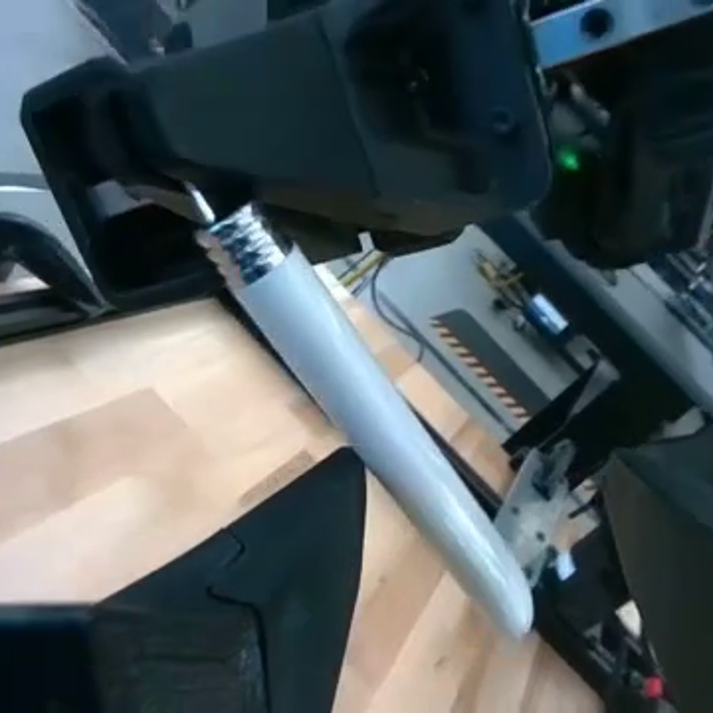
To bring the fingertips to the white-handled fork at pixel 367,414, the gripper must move 0.019 m left, 0.017 m up and 0.013 m back.
